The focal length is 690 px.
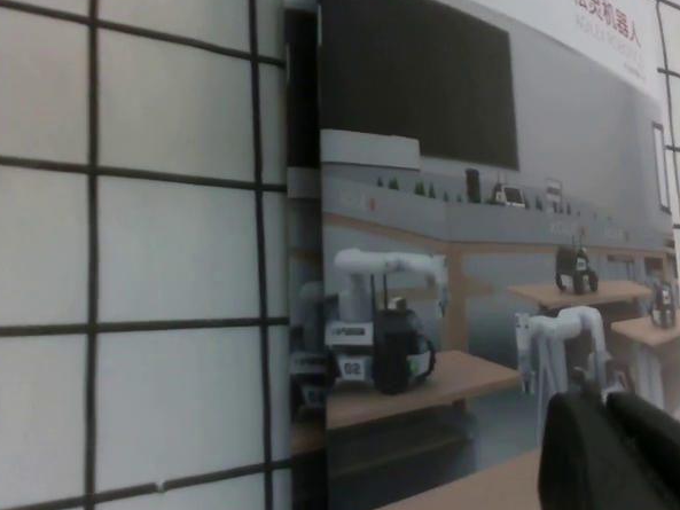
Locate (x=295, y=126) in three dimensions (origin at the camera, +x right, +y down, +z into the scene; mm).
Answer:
(-18, -50, 273)

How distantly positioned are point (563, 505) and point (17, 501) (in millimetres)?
168

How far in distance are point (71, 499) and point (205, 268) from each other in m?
0.087

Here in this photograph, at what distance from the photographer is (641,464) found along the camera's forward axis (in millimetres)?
87

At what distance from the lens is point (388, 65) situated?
0.288 meters

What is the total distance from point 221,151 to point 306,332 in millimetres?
76

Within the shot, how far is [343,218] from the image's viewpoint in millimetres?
264

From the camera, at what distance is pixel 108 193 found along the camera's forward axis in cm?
23.4

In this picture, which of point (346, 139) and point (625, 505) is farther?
point (346, 139)

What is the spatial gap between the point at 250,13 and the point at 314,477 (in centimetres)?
18.3

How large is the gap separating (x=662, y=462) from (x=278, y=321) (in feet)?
0.614

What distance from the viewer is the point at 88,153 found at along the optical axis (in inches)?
9.15

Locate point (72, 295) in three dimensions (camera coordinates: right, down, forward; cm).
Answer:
(-8.6, 1.3, 22.2)

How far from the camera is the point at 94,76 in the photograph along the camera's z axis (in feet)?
0.781

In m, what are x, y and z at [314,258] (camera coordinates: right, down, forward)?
(-0.010, 0.001, 0.267)

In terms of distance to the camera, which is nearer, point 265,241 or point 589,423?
point 589,423

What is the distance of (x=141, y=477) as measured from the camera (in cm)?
22.5

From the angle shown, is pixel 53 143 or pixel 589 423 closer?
pixel 589 423

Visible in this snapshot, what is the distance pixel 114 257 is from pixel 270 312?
6.2cm

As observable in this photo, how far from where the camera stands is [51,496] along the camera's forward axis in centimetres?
20.8

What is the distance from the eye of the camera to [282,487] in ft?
0.838
